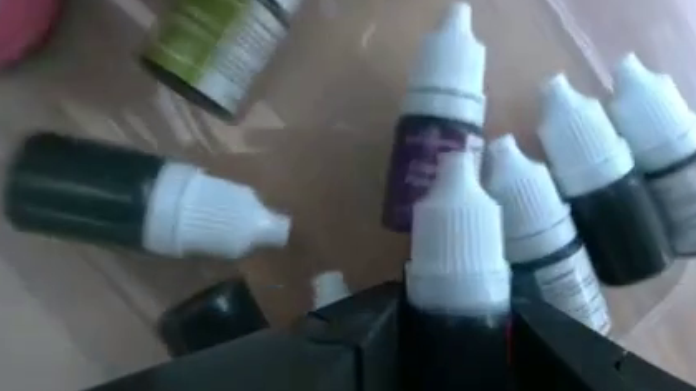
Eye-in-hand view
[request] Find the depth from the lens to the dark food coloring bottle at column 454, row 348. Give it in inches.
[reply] 3.4 inches
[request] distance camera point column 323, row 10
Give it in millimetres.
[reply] 122 millimetres
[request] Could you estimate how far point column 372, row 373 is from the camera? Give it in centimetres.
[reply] 7.0 centimetres
